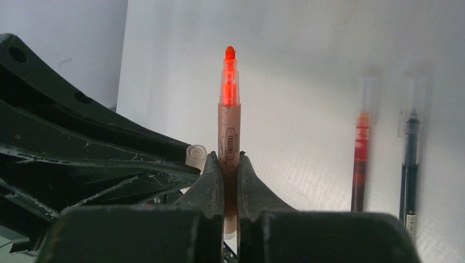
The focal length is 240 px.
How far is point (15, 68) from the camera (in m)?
0.107
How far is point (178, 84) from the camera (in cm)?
41.1
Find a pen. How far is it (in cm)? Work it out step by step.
Pixel: (230, 102)
Edges: (218, 143), (239, 143)
Size in the image = 239 − 218 = 21 px
Physical size ≈ 1.0 cm
Depth = focal length × physical size ÷ size in the image = 240 × 1.0 ÷ 21 = 11.4 cm
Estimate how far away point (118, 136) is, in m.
0.135
